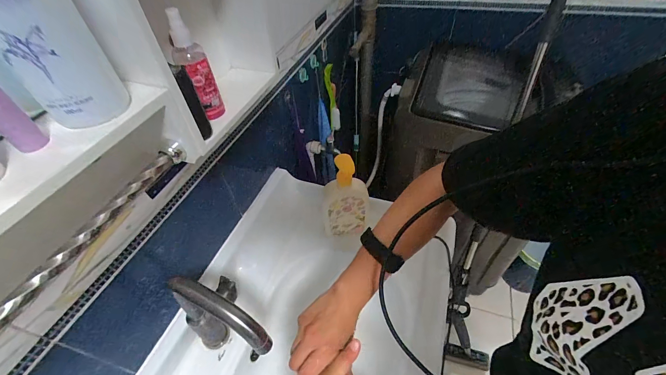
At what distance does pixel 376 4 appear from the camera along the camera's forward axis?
1.034m

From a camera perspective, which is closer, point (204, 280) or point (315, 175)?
point (204, 280)

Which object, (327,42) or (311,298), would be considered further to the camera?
(327,42)

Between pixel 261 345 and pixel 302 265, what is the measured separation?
1.176 feet

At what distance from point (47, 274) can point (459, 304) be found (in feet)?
3.464

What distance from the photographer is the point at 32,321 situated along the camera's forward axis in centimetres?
32.6

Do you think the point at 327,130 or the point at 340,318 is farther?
the point at 327,130

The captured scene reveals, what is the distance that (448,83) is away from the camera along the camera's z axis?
103.7 cm

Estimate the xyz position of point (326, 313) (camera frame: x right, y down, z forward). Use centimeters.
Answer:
(-0.9, 17.0, 40.0)

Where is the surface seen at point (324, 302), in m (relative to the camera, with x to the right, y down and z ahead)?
(-0.012, 0.161, 0.413)

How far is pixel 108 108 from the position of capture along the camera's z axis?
10.37 inches

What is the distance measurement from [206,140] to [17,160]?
0.173 m

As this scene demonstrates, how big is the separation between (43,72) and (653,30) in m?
1.383

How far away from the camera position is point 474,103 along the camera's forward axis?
110.4 centimetres

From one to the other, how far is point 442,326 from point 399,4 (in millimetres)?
1015

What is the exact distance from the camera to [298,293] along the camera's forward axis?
0.698 meters

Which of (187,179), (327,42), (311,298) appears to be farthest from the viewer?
(327,42)

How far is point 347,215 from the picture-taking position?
0.660 m

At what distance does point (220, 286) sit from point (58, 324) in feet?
0.759

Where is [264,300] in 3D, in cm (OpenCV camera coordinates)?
(-15.3, 25.3, 66.1)

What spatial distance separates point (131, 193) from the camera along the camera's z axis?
310mm

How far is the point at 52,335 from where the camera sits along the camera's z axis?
34.5 cm

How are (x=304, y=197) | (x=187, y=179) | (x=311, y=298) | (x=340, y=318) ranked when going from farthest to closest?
1. (x=304, y=197)
2. (x=311, y=298)
3. (x=187, y=179)
4. (x=340, y=318)
